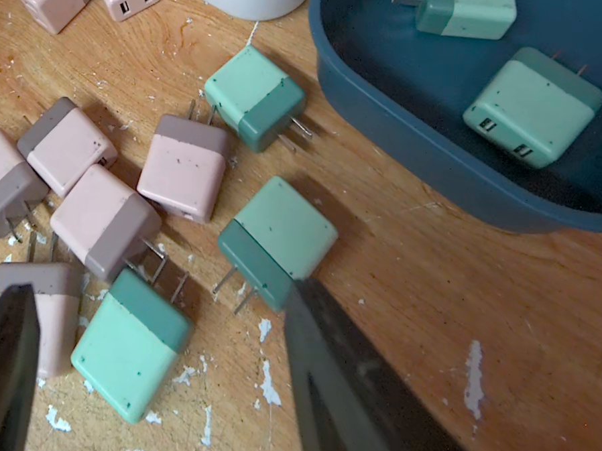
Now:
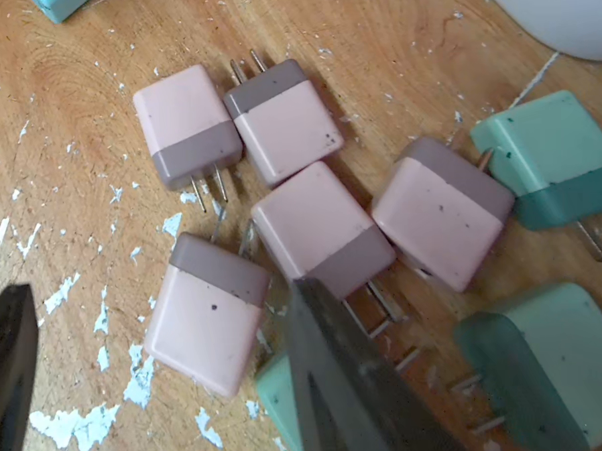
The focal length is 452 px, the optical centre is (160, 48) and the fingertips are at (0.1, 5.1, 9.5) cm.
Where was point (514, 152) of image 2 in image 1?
[222, 101]
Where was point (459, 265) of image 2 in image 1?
[197, 196]
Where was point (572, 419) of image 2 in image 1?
[281, 269]
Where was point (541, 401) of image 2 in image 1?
[261, 266]
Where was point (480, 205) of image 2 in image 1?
[203, 147]
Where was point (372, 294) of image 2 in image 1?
[146, 246]
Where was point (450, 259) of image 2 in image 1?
[191, 194]
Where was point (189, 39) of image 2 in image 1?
out of view
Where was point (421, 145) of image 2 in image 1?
[162, 122]
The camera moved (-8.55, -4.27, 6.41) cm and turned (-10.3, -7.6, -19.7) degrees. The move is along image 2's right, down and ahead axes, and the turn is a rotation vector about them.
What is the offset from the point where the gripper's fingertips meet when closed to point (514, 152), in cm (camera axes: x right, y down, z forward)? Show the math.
Match in image 1: (222, 101)
Lens distortion: small
Corrected for the turn = (222, 101) rotated by (10.3, 7.6, 19.7) degrees = (275, 50)
Disparity in x = 275 - 514 = -239 px
Pixels from centre = 275 - 160 = 115 px
Depth = (focal length × move right - pixels from centre × move ahead) / disparity = (452 × (-8.55) - 115 × 6.41) / (-239) = (-3864.6 - 737.15) / (-239) = -4601.75 / (-239) = 19.3 cm
Right of the camera ≈ 15.2 cm
Down from the camera ≈ 4.1 cm
Offset = (right, down, depth) - fingertips = (15.2, 4.1, 19.3) - (0.1, 5.1, 9.5) = (15.1, -1.0, 9.8) cm
Between the fingers? no
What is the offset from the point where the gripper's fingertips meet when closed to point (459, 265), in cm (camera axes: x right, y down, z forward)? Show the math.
Match in image 1: (197, 196)
Lens distortion: small
Corrected for the turn = (197, 196) rotated by (10.3, 7.6, 19.7) degrees = (217, 126)
Disparity in x = 217 - 459 = -242 px
Pixels from centre = 217 - 160 = 57 px
Depth = (focal length × move right - pixels from centre × move ahead) / disparity = (452 × (-8.55) - 57 × 6.41) / (-242) = (-3864.6 - 365.37) / (-242) = -4229.97 / (-242) = 17.5 cm
Right of the camera ≈ 11.6 cm
Down from the camera ≈ 7.8 cm
Offset = (right, down, depth) - fingertips = (11.6, 7.8, 17.5) - (0.1, 5.1, 9.5) = (11.5, 2.7, 8.0) cm
Between the fingers? no
